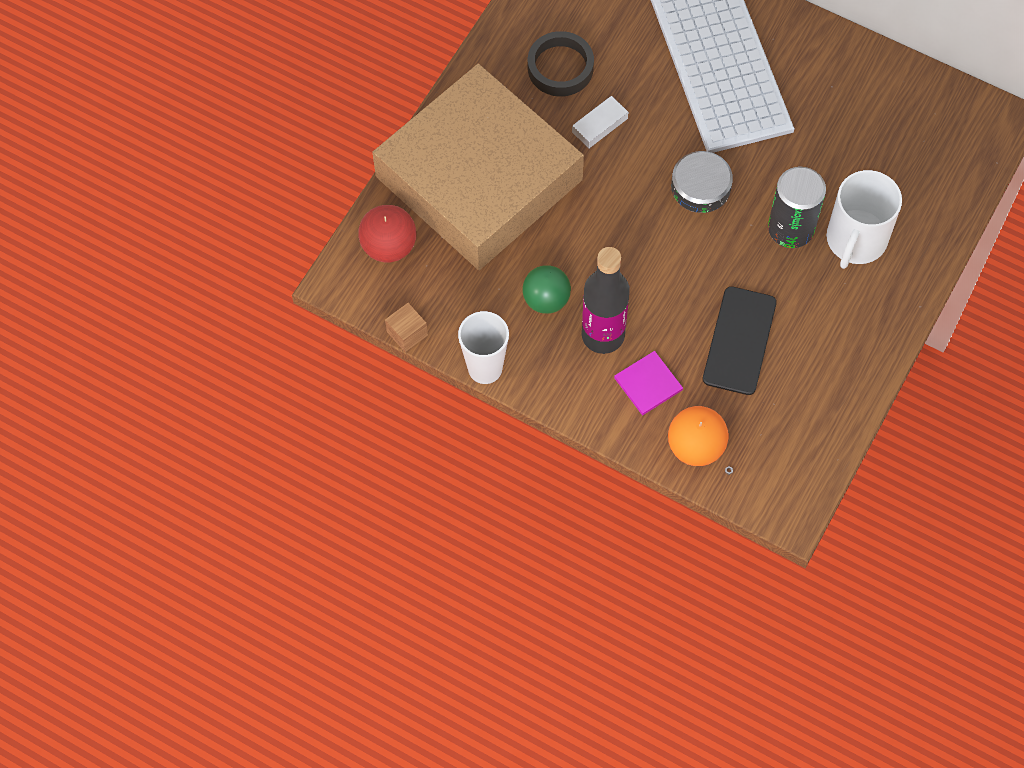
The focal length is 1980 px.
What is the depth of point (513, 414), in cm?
270.9
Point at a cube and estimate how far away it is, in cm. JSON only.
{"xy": [406, 327], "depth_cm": 269.8}
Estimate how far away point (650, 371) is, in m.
2.704
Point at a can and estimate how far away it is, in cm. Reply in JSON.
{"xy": [701, 181], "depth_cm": 279.0}
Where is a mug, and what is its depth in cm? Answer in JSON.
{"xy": [863, 217], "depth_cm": 280.0}
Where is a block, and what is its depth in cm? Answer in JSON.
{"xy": [600, 122], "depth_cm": 284.9}
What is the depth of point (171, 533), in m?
3.517
